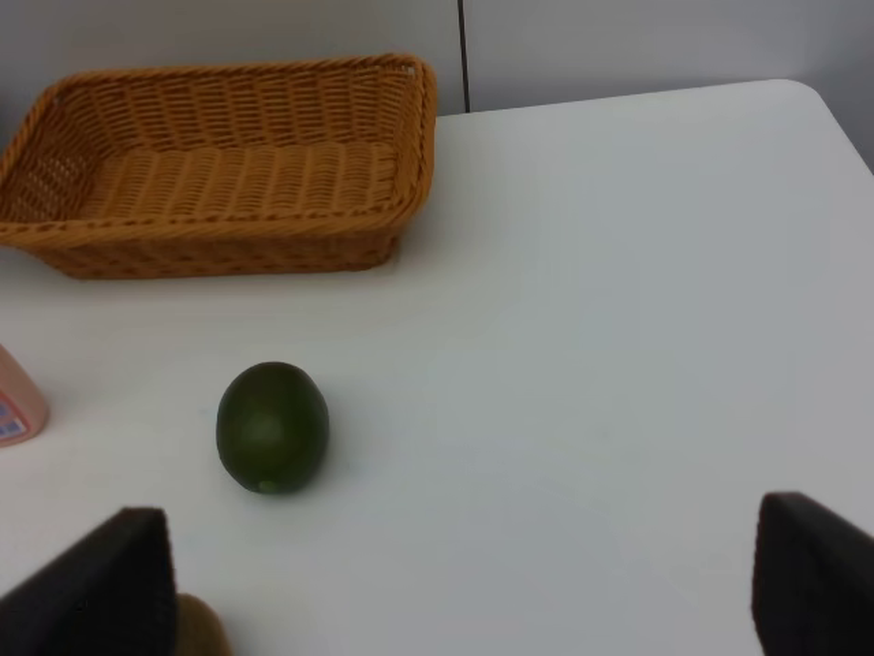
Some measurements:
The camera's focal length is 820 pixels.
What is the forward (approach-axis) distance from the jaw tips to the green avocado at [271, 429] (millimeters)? 261 millimeters
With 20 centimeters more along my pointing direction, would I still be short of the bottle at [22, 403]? Yes
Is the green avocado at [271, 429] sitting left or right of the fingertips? Left
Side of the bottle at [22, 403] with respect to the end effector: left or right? Left
